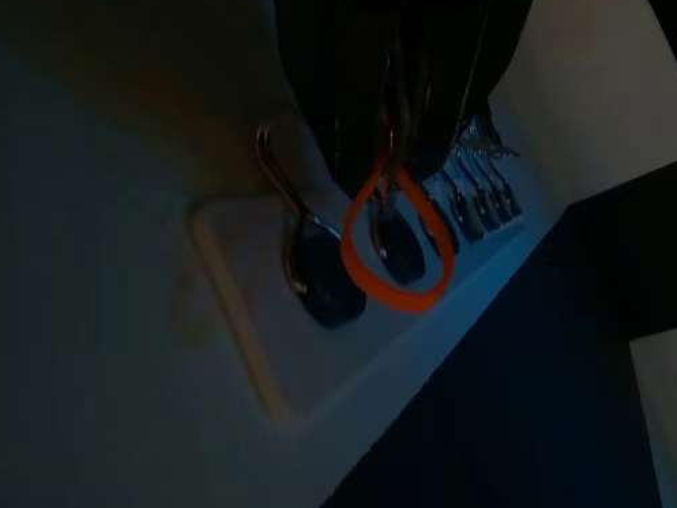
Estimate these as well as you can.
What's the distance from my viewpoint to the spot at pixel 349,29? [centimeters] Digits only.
6.8
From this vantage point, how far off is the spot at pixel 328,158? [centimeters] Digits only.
8.8
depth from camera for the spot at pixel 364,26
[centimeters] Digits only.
6.9
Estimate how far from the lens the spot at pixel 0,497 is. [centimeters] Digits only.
6.8
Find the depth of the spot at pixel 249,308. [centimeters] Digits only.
8.6
